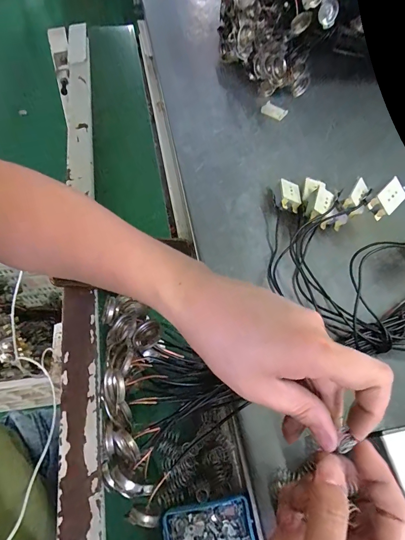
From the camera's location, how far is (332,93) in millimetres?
555

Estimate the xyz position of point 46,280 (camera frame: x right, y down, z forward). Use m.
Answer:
(-0.447, 0.030, 0.916)

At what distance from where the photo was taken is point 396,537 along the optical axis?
6.78 inches

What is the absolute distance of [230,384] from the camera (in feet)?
0.652

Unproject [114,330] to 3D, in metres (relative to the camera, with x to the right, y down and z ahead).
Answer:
(-0.075, 0.052, 0.271)

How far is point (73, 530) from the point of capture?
0.882ft

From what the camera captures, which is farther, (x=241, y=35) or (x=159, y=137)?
(x=159, y=137)

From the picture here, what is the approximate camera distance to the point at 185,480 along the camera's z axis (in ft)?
0.933

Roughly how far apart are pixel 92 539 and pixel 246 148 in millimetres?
482

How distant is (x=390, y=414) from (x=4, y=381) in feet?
2.445

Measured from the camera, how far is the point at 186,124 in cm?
50.2

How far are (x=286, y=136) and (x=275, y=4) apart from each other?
20.3 centimetres

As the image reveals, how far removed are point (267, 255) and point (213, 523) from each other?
266mm

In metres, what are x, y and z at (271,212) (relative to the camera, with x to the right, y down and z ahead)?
(0.091, -0.075, 0.418)

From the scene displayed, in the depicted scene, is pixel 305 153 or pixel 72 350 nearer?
pixel 72 350

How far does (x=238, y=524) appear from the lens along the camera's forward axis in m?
0.263

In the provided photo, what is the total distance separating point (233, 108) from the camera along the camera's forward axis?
0.530 m

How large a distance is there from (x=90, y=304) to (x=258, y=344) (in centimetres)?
24.3

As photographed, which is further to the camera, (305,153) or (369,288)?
(305,153)

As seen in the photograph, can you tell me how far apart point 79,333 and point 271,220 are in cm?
26.8

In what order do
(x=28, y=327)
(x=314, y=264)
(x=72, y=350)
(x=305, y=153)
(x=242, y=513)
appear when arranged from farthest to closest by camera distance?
(x=28, y=327) → (x=305, y=153) → (x=314, y=264) → (x=72, y=350) → (x=242, y=513)

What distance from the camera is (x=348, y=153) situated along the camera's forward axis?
0.503 m

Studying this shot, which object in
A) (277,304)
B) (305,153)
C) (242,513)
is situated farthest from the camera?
(305,153)
